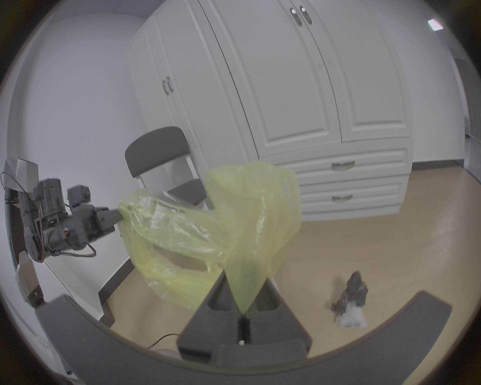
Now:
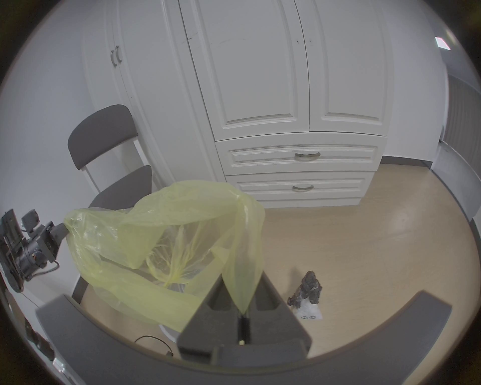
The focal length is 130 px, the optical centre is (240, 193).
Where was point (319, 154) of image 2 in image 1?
[354, 162]
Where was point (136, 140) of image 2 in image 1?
[188, 157]
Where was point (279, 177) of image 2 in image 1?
[319, 188]
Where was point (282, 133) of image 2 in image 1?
[318, 146]
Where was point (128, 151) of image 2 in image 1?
[178, 169]
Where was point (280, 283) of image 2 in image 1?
[324, 291]
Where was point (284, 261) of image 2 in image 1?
[327, 270]
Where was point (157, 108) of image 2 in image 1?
[207, 131]
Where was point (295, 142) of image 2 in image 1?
[330, 153]
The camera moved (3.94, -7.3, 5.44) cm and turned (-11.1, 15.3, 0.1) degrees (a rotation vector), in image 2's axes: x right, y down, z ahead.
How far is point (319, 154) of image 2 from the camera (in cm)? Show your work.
In image 1: (354, 162)
Lens distortion: too large to triangulate
Depth ≈ 48.7 cm
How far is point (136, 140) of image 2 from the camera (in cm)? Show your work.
In image 1: (188, 157)
Lens distortion: too large to triangulate
Depth ≈ 52.2 cm
